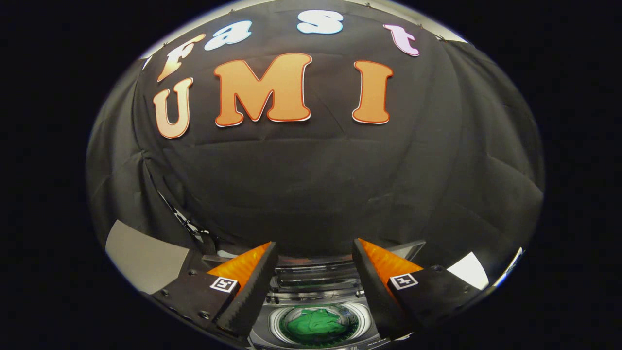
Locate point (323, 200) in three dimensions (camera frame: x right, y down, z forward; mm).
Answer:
(37, 117, 691)

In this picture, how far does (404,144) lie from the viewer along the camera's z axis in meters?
0.609

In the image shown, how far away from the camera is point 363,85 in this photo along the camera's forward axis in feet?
1.592

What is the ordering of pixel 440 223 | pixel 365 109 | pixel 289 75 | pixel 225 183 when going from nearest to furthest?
pixel 289 75, pixel 365 109, pixel 225 183, pixel 440 223

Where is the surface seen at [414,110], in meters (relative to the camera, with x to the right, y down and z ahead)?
(0.450, -0.348, 0.539)

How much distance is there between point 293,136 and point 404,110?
0.496m

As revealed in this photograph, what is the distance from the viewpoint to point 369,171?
0.650 metres

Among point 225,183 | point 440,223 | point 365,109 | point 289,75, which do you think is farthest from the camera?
point 440,223

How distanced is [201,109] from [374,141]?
74.7 cm

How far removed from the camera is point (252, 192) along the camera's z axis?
65.4 centimetres

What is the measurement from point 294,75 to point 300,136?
0.904 ft

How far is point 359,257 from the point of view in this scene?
118 millimetres

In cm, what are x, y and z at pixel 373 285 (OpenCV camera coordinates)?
(3.8, 8.0, 7.1)

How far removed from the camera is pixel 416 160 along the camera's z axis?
2.115ft

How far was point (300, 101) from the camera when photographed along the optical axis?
0.499m

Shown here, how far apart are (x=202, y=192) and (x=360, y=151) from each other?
80.4cm

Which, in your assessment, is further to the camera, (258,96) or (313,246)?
(313,246)

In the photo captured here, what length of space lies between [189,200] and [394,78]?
1301 millimetres

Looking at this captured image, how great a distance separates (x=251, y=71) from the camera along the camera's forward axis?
417 millimetres

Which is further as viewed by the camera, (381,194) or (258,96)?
(381,194)

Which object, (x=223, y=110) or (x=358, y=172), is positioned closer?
(x=223, y=110)

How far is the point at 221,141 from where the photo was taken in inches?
21.15

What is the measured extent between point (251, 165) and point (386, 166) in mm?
575
